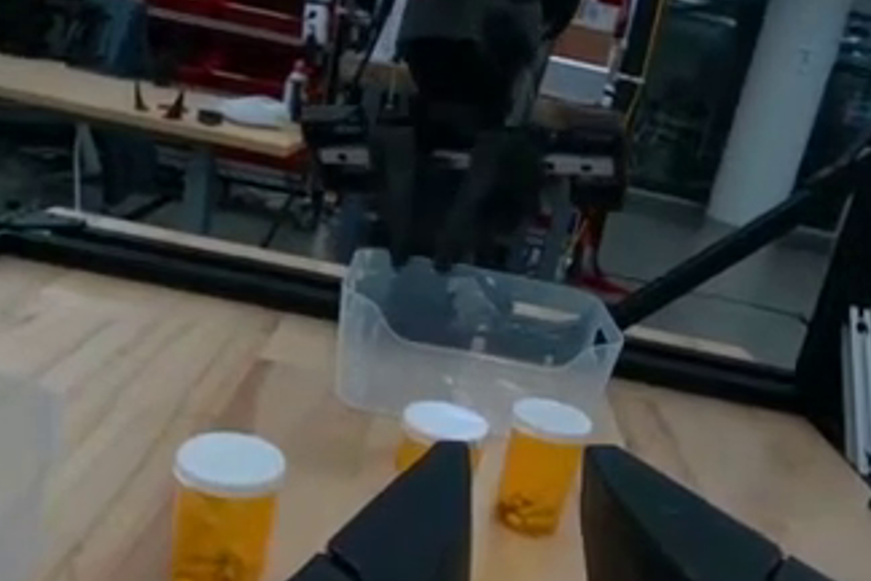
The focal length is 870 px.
* **jaw tip to the white cap @ column 227, row 461 distance:** 280 mm
